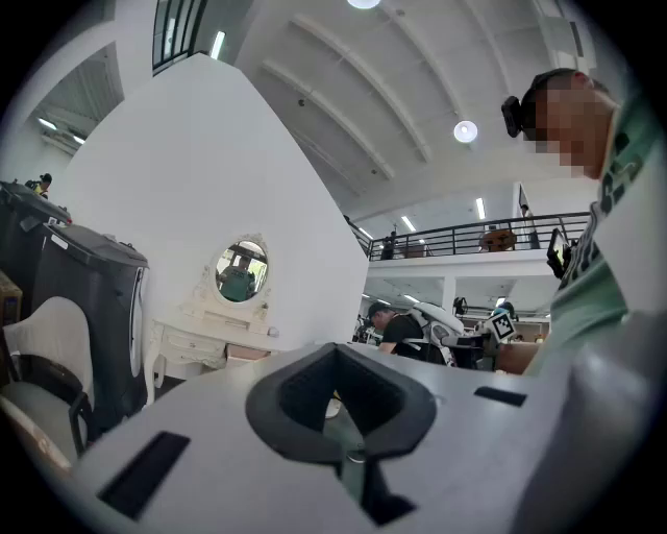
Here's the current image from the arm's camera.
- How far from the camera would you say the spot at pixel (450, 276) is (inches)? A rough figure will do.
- 116 in
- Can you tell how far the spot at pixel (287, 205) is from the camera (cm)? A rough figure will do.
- 163 cm
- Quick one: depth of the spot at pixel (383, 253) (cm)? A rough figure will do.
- 481 cm
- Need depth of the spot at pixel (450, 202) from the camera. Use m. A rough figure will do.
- 4.54 m
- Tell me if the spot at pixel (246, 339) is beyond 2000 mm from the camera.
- no
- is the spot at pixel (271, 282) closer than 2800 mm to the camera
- yes
